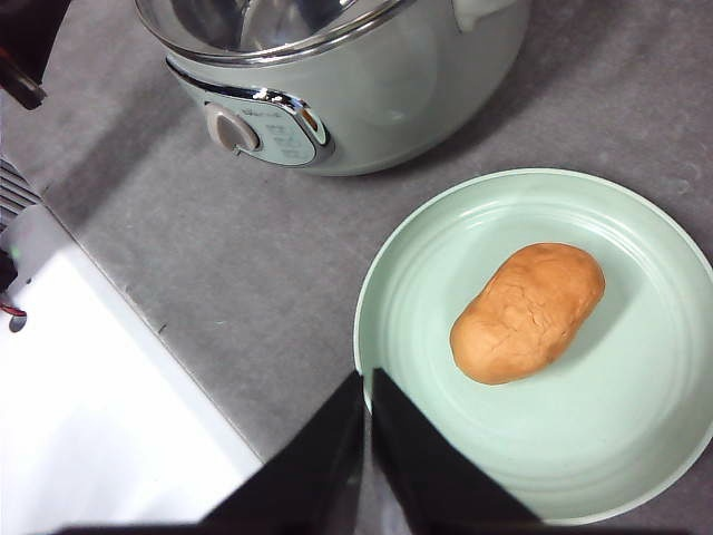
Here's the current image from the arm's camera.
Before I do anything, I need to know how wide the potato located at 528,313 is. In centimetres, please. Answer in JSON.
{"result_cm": 5.1}
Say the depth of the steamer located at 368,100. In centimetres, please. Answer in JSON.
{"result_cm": 28.7}
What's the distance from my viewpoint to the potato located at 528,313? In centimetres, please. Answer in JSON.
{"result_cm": 25.4}
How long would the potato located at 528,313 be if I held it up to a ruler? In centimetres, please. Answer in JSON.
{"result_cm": 8.9}
